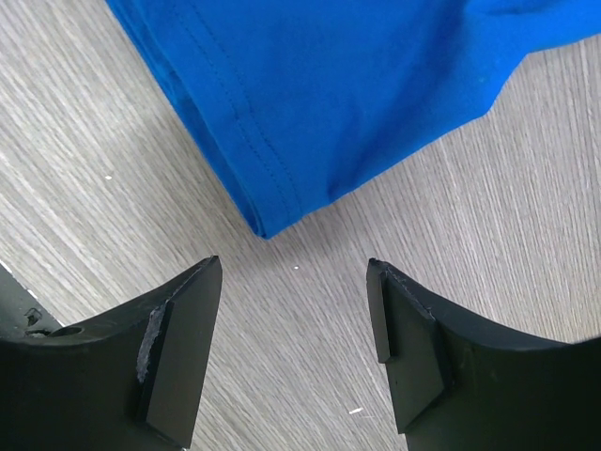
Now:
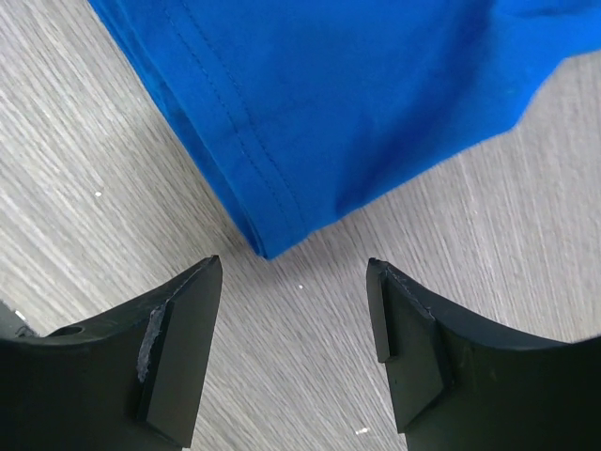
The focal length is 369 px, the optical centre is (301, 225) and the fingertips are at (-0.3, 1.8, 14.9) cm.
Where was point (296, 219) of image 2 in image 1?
[293, 200]
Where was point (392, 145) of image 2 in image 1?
[378, 132]
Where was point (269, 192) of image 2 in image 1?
[268, 174]
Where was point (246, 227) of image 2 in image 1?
[246, 208]
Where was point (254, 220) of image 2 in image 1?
[254, 200]
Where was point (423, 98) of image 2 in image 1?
[406, 89]
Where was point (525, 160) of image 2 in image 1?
[502, 149]
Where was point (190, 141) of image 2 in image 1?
[195, 127]
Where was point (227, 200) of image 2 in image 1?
[229, 182]
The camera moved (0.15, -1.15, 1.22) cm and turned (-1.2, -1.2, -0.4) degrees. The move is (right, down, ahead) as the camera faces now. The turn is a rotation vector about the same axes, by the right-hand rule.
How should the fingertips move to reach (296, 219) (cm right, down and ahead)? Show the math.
Same point in image 1: (293, 200)
Lens distortion: small
Without the rotation = (293, 200) rotated by (1.2, 1.2, 0.4) degrees = (301, 192)
Parallax in y = 192 - 219 = -27 px
Pixels from centre = 192 - 225 = -33 px
Depth = (focal length * move down - pixels from centre * move ahead) / parallax = (369 * (-1.15) - (-33) * 1.22) / (-27) = (-424.35 - (-40.26)) / (-27) = -384.09 / (-27) = 14.2 cm
Right of the camera = (x - centre x) * depth / focal length = (296 - 301) * 14.2 / 369 = -0.2 cm
Down from the camera = (y - centre y) * depth / focal length = (219 - 225) * 14.2 / 369 = -0.2 cm
From the fingertips = (right, down, depth) - fingertips = (-0.2, -0.2, 14.2) - (-0.3, 1.8, 14.9) = (0.1, -2.0, -0.7) cm
If I closed now, would that point be between the fingertips? no
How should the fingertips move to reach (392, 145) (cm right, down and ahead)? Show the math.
Same point in image 1: (378, 132)
Lens distortion: small
Without the rotation = (378, 132) rotated by (1.2, 1.2, 0.4) degrees = (387, 124)
Parallax in y = 124 - 145 = -21 px
Pixels from centre = 124 - 225 = -101 px
Depth = (focal length * move down - pixels from centre * move ahead) / parallax = (369 * (-1.15) - (-101) * 1.22) / (-21) = (-424.35 - (-123.22)) / (-21) = -301.13 / (-21) = 14.3 cm
Right of the camera = (x - centre x) * depth / focal length = (392 - 301) * 14.3 / 369 = 3.5 cm
Down from the camera = (y - centre y) * depth / focal length = (145 - 225) * 14.3 / 369 = -3.1 cm
From the fingertips = (right, down, depth) - fingertips = (3.5, -3.1, 14.3) - (-0.3, 1.8, 14.9) = (3.8, -4.9, -0.6) cm
If I closed now, would that point be between the fingertips? no
